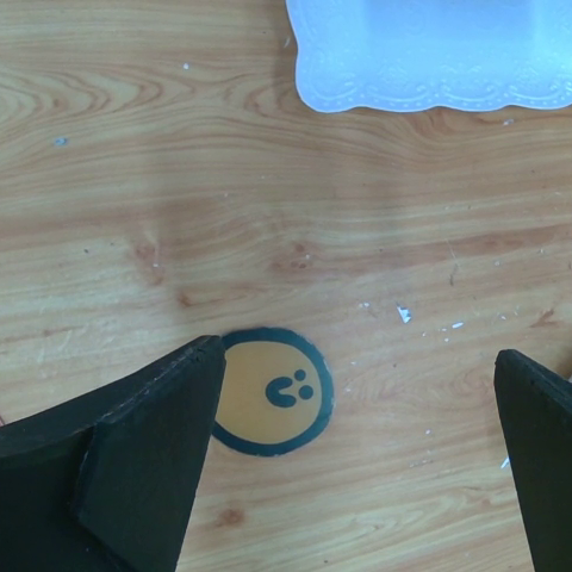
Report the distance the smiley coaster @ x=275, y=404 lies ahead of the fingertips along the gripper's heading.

74 millimeters

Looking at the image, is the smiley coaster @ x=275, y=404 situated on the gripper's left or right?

Left

